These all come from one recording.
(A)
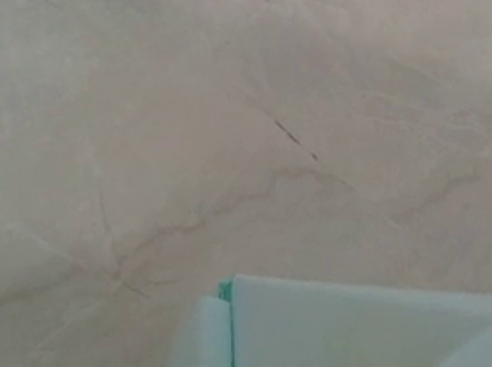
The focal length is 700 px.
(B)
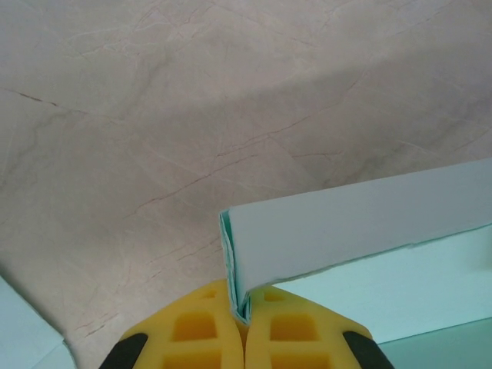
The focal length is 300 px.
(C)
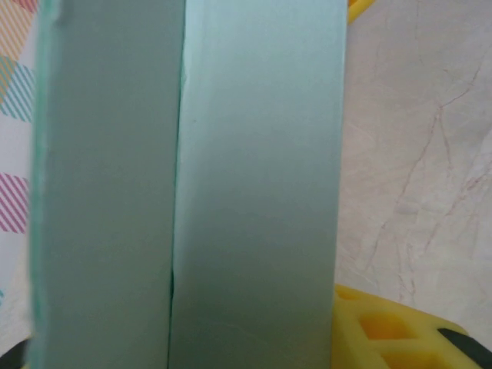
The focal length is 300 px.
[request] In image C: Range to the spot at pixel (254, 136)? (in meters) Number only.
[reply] 0.063
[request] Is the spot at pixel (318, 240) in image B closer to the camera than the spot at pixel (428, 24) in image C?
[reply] yes
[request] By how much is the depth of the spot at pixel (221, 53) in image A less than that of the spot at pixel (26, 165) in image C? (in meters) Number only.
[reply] 0.267
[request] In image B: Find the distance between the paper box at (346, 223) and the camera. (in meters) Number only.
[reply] 0.077
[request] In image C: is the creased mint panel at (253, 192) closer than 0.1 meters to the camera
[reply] yes
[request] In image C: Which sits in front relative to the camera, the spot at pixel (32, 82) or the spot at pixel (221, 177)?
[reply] spot at pixel (221, 177)
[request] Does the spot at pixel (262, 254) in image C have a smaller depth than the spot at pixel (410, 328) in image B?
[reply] yes
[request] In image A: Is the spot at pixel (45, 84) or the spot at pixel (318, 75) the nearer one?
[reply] spot at pixel (45, 84)
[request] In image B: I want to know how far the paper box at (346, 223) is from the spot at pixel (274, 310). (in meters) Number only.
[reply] 0.028
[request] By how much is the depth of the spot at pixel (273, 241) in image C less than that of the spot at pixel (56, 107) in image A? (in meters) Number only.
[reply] 0.134
